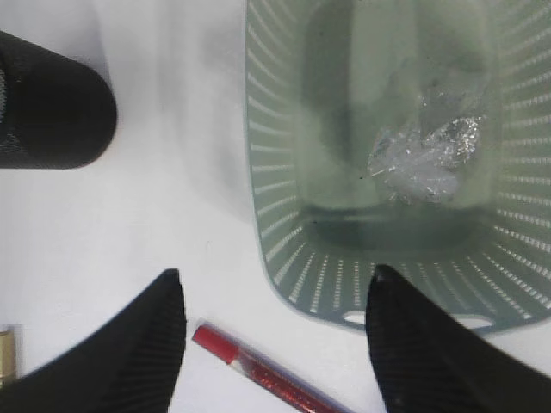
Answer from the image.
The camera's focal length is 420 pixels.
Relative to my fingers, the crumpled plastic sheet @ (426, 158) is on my right.
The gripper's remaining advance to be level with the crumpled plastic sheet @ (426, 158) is 15.5 cm.
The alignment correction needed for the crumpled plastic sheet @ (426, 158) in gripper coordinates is 10.2 cm to the right and 2.2 cm down.
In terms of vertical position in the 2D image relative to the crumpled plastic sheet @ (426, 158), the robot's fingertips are further down.
